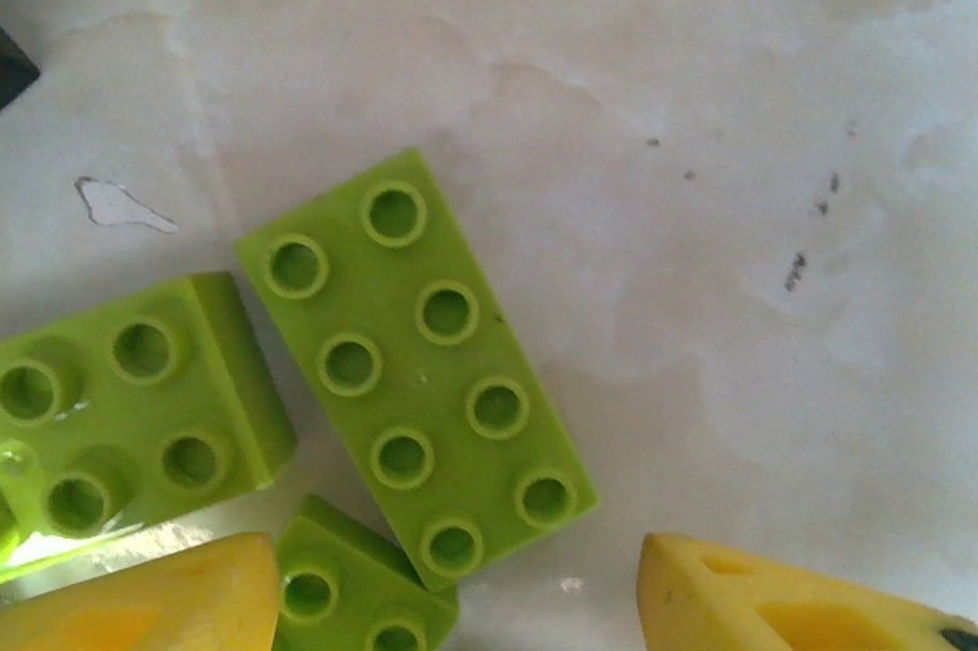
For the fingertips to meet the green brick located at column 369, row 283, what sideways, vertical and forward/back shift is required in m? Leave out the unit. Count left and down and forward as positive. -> 0.013, -0.037, 0.017
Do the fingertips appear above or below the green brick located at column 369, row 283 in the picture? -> below
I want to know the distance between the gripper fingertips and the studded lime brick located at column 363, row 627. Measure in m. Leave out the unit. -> 0.021
